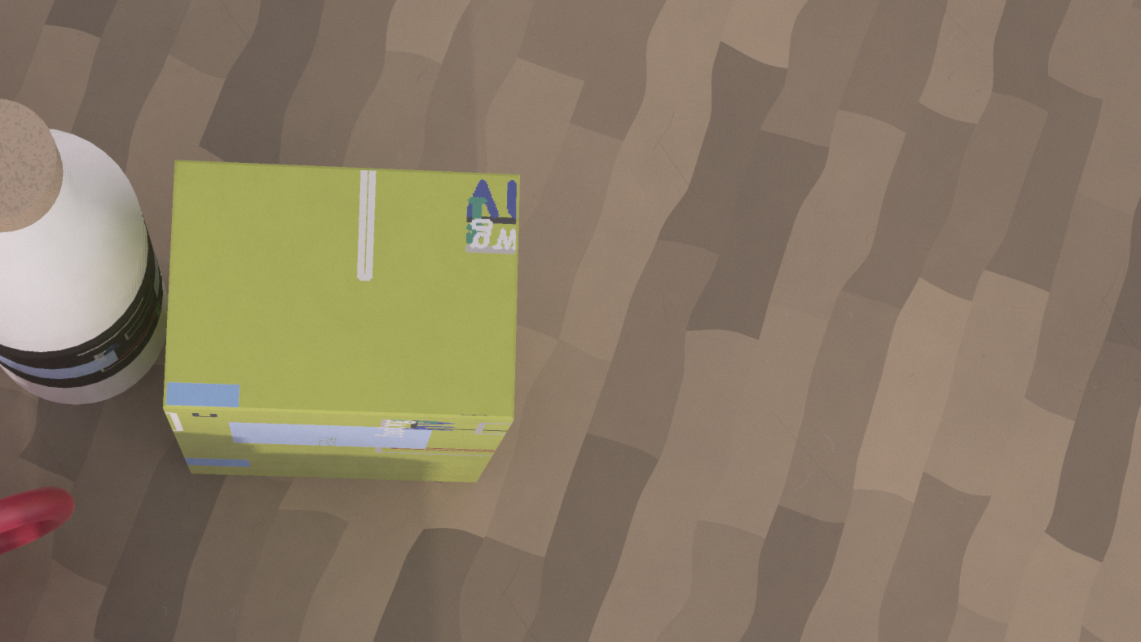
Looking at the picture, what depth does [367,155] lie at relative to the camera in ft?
2.90

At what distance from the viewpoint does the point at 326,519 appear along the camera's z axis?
0.86 metres

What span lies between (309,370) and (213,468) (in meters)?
0.15

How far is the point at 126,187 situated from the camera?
732 millimetres

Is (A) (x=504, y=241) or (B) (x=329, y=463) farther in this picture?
(B) (x=329, y=463)

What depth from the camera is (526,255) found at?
885 mm

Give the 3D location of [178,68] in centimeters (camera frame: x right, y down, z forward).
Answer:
(-13.2, -8.5, 88.4)

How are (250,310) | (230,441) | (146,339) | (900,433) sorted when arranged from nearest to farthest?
(250,310), (230,441), (146,339), (900,433)

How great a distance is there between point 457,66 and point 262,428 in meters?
0.20

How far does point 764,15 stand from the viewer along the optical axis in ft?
2.97

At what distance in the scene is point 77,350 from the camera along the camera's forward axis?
2.488 feet

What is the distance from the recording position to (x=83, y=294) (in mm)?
716

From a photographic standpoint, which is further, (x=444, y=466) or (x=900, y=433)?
(x=900, y=433)

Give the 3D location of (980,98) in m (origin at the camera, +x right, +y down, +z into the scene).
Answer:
(0.142, -0.077, 0.909)

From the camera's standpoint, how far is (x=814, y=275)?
0.89 m

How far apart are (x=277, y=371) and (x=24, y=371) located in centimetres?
12.8

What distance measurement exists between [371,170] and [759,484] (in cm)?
22.5

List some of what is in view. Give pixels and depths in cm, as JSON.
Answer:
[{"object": "box", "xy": [341, 320], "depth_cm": 70.6}]
